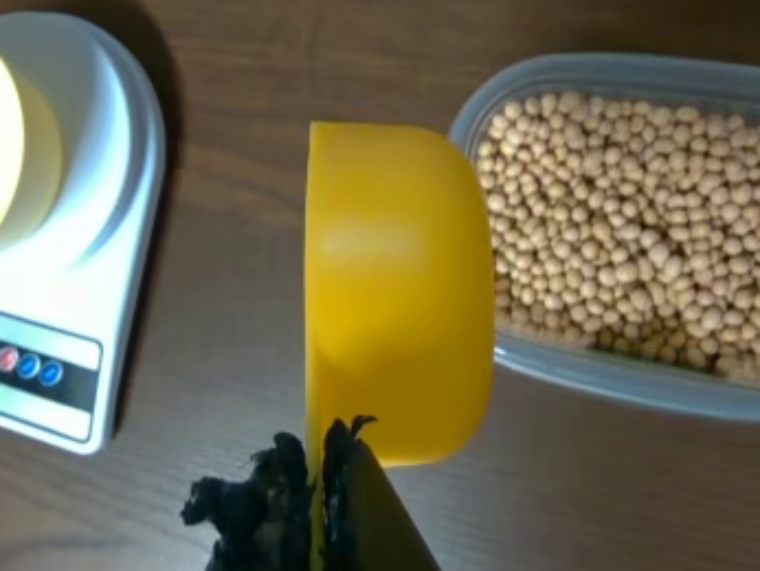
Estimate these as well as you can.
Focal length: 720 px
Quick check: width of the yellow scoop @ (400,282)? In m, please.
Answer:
0.030 m
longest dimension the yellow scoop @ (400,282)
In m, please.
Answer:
0.055 m
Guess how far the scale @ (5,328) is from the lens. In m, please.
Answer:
0.377 m
